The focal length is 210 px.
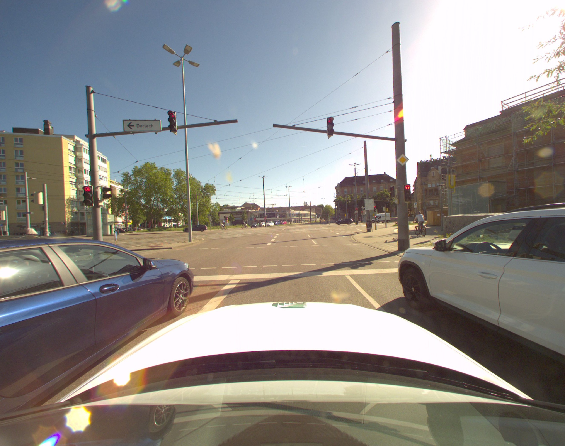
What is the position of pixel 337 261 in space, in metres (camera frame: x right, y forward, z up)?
(1.92, 7.97, -1.48)

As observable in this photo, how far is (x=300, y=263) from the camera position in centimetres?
763

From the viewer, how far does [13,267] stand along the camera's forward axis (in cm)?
181

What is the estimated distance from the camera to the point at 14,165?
1822 inches

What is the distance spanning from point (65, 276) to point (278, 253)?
8.62 metres

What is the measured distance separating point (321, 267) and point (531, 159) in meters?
30.8

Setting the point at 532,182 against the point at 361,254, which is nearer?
the point at 361,254

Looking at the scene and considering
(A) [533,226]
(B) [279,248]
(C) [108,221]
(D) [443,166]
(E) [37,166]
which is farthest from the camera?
(E) [37,166]

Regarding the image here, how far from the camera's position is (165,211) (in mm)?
71056

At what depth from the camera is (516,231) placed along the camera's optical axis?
2123 mm

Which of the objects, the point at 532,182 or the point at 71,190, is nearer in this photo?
the point at 532,182

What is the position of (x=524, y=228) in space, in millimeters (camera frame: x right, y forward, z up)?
(2322, 2060, -61)

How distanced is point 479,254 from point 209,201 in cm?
7779

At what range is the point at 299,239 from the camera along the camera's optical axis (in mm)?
17799

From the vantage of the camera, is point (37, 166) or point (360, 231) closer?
point (360, 231)

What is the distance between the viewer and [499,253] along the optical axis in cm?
221

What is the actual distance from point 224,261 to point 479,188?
2375cm

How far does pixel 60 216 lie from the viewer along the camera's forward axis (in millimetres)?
48382

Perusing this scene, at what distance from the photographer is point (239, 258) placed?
9.08 meters

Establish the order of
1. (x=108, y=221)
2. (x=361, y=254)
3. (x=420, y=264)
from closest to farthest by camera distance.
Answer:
1. (x=420, y=264)
2. (x=361, y=254)
3. (x=108, y=221)

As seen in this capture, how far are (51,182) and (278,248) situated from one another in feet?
211

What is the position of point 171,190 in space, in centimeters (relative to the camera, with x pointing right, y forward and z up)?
(-3367, 6198, 918)

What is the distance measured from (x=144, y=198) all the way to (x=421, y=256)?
68.9 m
